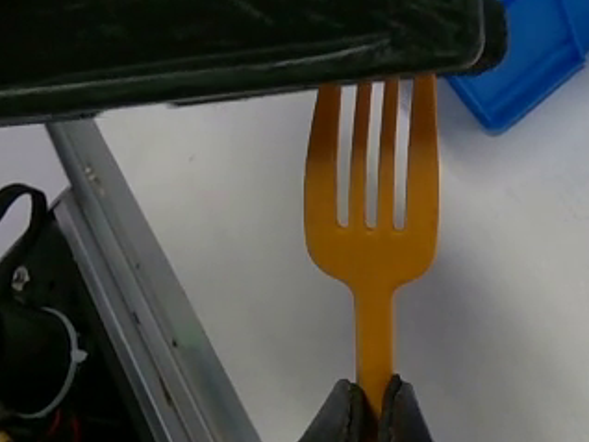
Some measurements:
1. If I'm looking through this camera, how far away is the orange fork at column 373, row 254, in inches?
Around 5.0 in.
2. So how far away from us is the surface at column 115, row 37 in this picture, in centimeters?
Maybe 11.0 cm.
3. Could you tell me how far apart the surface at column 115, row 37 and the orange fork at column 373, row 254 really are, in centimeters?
Around 5.2 cm.
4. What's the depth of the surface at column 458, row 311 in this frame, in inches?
Roughly 13.0 in from the viewpoint.
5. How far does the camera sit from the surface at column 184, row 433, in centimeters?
Roughly 39.8 cm from the viewpoint.
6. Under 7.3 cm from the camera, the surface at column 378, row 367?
no
